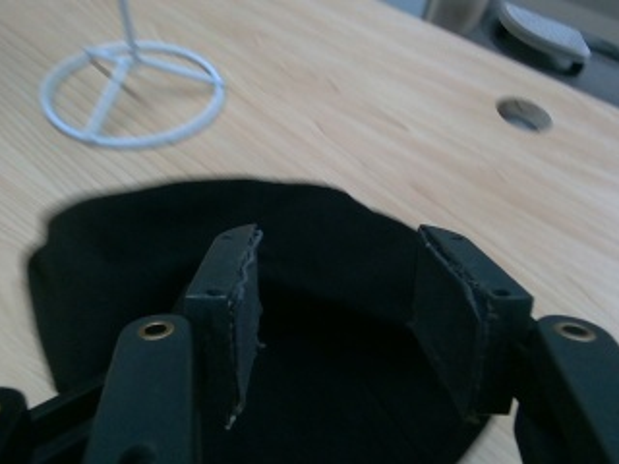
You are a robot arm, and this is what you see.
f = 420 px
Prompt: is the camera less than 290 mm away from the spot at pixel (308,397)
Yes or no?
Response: Yes.

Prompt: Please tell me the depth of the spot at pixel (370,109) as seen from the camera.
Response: Roughly 359 mm.

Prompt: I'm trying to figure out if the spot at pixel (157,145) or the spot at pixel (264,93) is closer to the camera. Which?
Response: The spot at pixel (157,145).

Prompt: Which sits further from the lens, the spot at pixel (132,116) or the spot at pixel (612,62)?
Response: The spot at pixel (612,62).

